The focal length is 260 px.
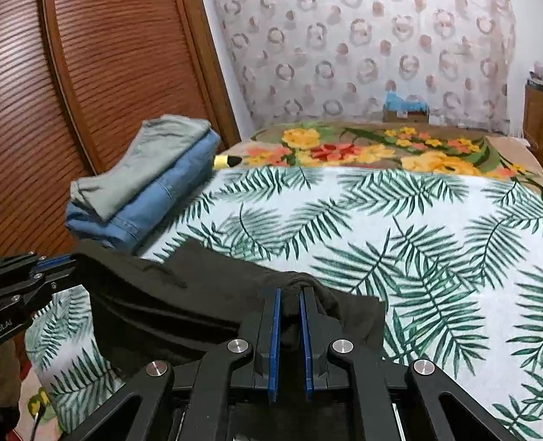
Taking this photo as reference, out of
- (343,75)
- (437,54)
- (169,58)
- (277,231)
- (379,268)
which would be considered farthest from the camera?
(343,75)

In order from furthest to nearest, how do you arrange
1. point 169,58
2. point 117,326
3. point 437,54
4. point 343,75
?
point 343,75 → point 437,54 → point 169,58 → point 117,326

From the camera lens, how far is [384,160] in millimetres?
943

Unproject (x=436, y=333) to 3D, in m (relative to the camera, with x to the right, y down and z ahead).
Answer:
(0.121, 0.084, 0.156)

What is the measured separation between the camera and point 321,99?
187.2 centimetres

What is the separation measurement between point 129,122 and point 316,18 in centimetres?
151.4

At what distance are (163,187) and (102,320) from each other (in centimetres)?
23.8

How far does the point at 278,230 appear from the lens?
0.301 meters

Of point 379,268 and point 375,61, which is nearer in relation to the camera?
point 379,268

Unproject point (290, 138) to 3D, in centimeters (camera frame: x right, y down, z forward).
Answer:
(9.0, -40.2, 125.5)

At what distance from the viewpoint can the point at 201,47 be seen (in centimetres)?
108.7

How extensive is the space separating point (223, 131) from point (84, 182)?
1.123m

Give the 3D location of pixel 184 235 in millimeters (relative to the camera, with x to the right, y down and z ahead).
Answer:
(-117, 19, 343)

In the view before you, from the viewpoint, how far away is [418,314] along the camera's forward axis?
0.571 feet

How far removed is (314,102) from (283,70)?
1.178 feet

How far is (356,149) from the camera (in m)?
1.063

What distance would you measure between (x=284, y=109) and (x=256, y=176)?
6.058 feet

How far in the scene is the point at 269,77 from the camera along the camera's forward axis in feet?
6.331

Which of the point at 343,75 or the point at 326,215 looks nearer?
the point at 326,215

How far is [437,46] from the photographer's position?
124.8 centimetres

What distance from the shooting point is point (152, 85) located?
90.5 cm

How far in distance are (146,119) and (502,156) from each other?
4.850 feet

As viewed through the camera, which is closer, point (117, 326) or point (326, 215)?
point (117, 326)
